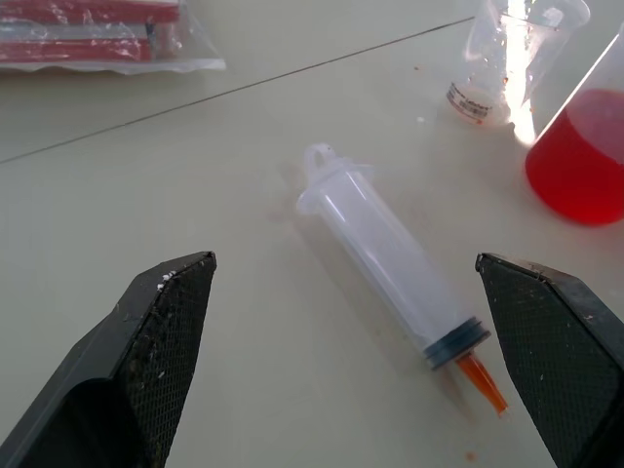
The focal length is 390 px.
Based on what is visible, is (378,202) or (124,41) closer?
(378,202)

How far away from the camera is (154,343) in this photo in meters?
0.065

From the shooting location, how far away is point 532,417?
0.078 metres

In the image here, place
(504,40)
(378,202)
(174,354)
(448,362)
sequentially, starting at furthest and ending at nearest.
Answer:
1. (504,40)
2. (378,202)
3. (448,362)
4. (174,354)

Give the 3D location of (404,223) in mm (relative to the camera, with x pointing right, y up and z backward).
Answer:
(61, 9, -252)

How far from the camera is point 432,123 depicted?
32.0 centimetres

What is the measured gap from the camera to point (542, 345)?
0.247ft

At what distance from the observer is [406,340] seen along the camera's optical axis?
20.6 centimetres

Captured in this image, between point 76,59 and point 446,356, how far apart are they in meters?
0.309

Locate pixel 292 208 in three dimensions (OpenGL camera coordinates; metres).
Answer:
(-0.011, 0.019, -0.246)

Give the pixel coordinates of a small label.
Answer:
(469, 102)

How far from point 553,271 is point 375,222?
141mm

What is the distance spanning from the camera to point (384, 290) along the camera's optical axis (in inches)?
8.14

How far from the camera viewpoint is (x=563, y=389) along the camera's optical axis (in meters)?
0.069

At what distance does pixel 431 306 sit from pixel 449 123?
0.646 feet

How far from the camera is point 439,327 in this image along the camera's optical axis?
0.606ft

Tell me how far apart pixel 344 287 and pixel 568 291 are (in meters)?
0.152

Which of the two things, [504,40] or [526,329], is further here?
[504,40]
